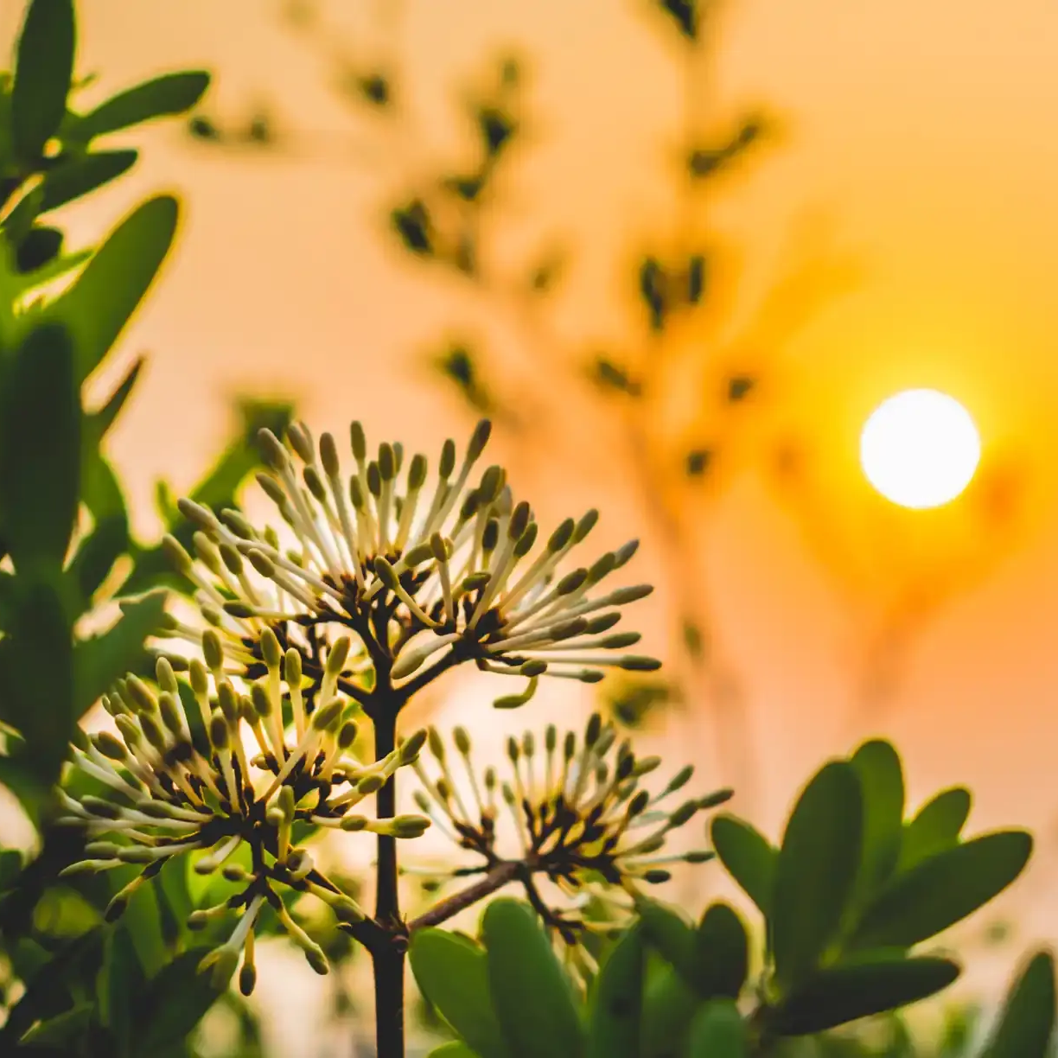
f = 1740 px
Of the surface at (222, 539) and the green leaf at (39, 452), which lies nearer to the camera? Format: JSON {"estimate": "green leaf at (39, 452)"}
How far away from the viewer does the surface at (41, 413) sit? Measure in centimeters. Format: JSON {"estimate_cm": 32.1}
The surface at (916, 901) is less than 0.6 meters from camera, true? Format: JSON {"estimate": true}
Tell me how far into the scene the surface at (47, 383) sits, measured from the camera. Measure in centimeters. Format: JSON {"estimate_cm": 31.9}
